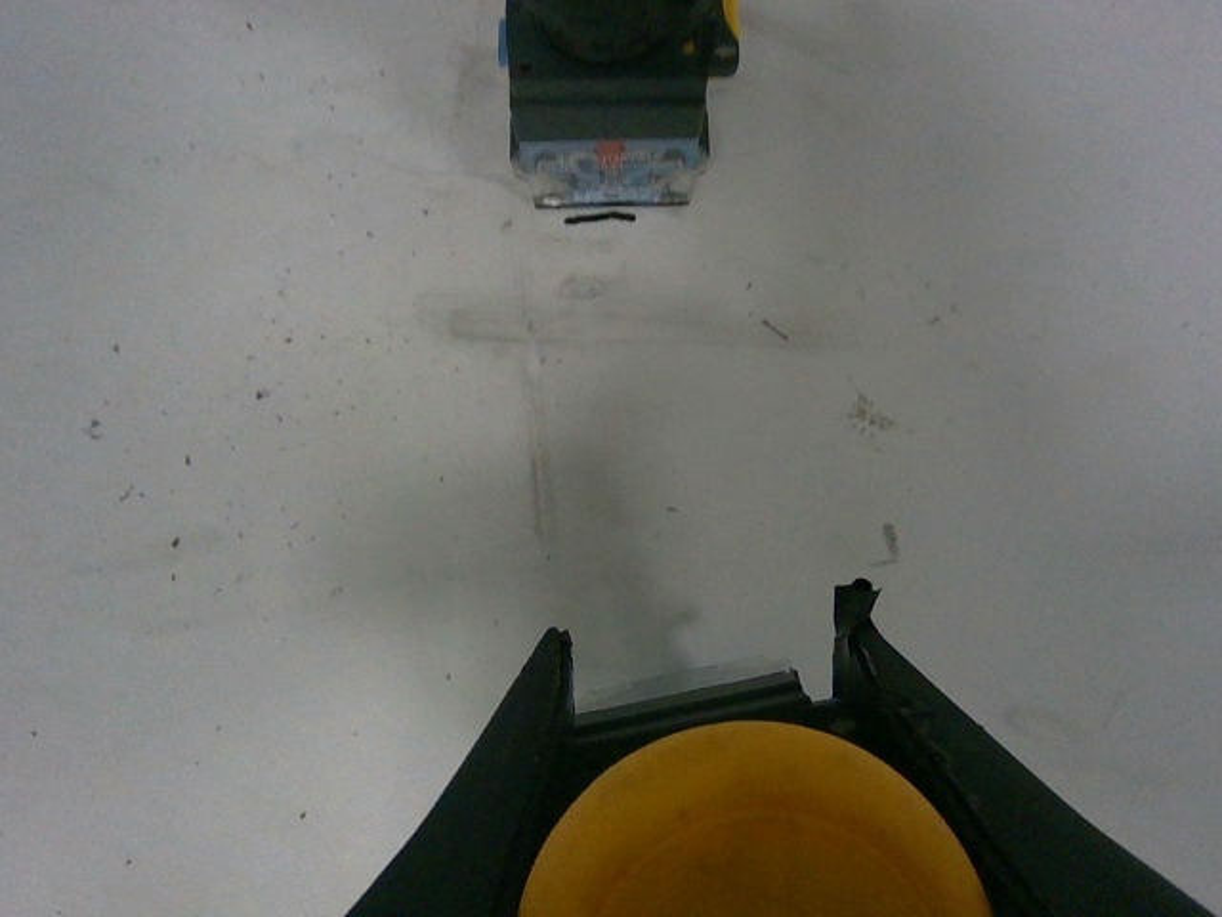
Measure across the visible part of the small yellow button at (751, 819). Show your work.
Physical size ≈ 3.2 cm
Endpoints: (562, 819), (944, 819)
Size in pixels = 944 - 562 = 382 px
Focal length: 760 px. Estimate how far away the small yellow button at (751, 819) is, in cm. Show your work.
Depth = focal length × physical size / size in pixels = 760 × 3.2 / 382 = 6.4 cm
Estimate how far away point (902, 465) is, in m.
0.15
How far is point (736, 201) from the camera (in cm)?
15.8
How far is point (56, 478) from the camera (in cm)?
15.2
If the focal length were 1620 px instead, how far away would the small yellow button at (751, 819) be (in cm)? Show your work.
Depth = focal length × physical size / size in pixels = 1620 × 3.2 / 382 = 13.6 cm
